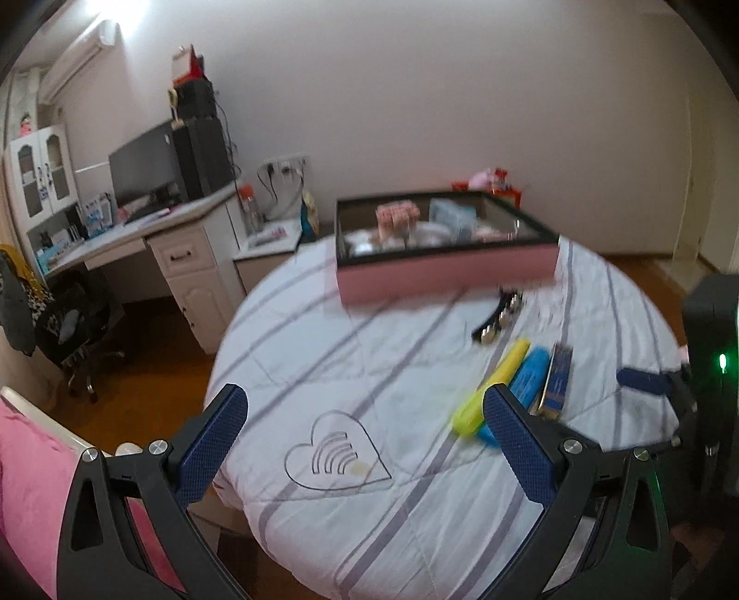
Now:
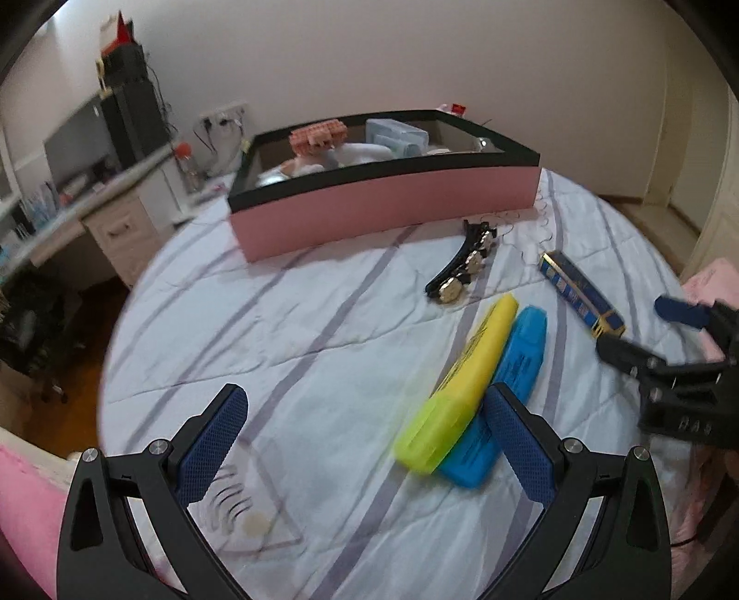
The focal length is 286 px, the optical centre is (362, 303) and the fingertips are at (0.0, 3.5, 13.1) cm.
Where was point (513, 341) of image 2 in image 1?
[525, 367]
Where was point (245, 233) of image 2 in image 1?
[345, 286]
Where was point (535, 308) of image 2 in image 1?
[541, 348]
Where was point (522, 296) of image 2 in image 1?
[534, 341]
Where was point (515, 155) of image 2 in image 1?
[540, 239]
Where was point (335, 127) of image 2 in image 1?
[412, 211]
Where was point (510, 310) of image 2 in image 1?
[523, 349]
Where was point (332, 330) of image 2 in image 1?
[411, 356]
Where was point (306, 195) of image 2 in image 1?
[391, 263]
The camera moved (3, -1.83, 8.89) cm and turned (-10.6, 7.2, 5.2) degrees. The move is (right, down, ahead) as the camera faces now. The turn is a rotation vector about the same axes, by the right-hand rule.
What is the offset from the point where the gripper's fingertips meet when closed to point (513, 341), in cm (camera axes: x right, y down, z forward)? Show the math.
In image 1: (525, 367)
Lens distortion: too large to triangulate
Depth by eye: about 12.7 cm
Right of the camera: about 7.5 cm
Down from the camera: about 1.9 cm
From the fingertips = (right, down, depth) - fingertips = (7.5, 1.9, 12.7) - (0.0, 3.5, 13.1) = (7.5, -1.6, -0.4) cm
Between the fingers? no
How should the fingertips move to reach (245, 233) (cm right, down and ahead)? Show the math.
In image 1: (345, 286)
Lens distortion: too large to triangulate
Depth by eye: about 19.9 cm
Right of the camera: about -8.8 cm
Down from the camera: about -5.3 cm
From the fingertips = (right, down, depth) - fingertips = (-8.8, -5.3, 19.9) - (0.0, 3.5, 13.1) = (-8.8, -8.8, 6.8) cm
Between the fingers? no
